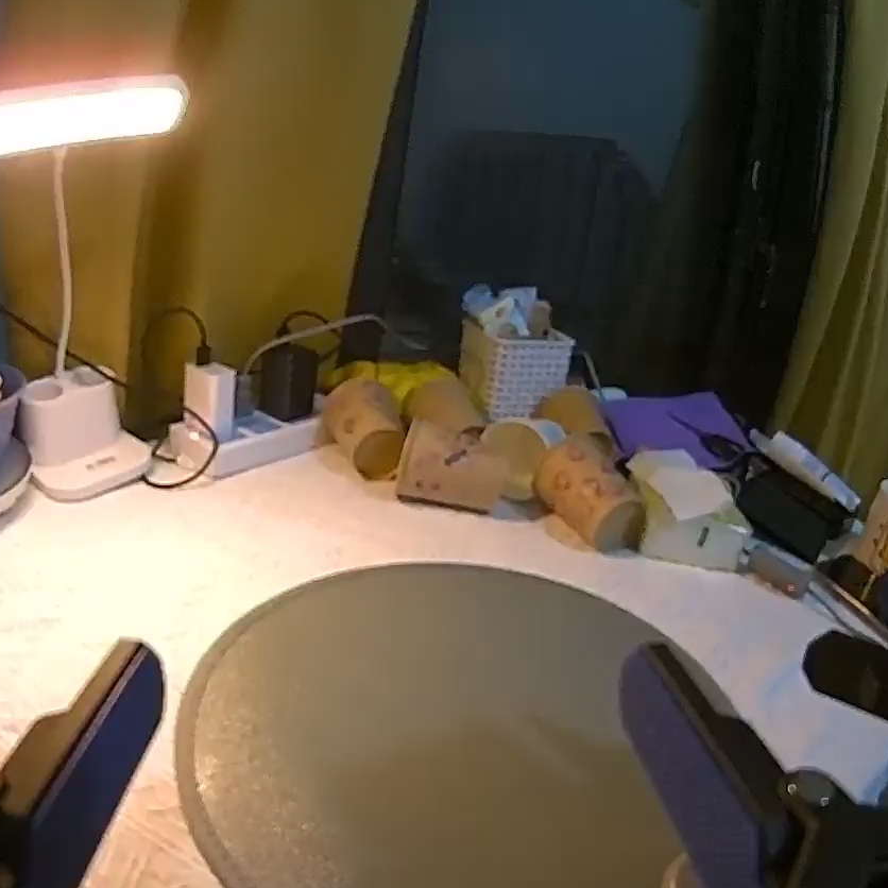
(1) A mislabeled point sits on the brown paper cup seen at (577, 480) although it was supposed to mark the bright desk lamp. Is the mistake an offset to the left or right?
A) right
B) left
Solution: A
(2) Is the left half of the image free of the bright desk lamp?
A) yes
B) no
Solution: B
